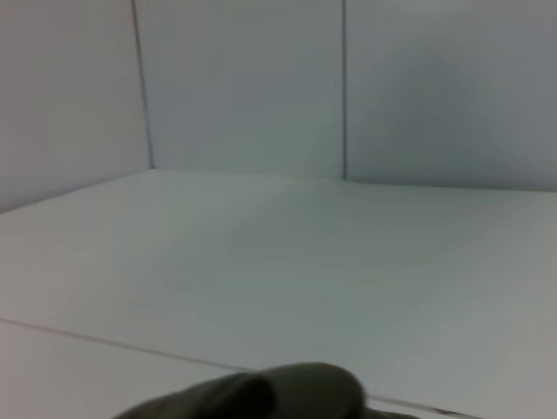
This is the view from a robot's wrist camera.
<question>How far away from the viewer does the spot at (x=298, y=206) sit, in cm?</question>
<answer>87.6 centimetres</answer>
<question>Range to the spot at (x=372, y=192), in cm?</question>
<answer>92.8 centimetres</answer>
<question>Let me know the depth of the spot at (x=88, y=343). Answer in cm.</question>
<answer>49.2 centimetres</answer>
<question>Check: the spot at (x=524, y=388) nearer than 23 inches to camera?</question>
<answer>yep</answer>
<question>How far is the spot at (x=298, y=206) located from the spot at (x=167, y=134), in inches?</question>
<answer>14.8 inches</answer>
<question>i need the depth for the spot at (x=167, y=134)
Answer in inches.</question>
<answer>44.9 inches</answer>
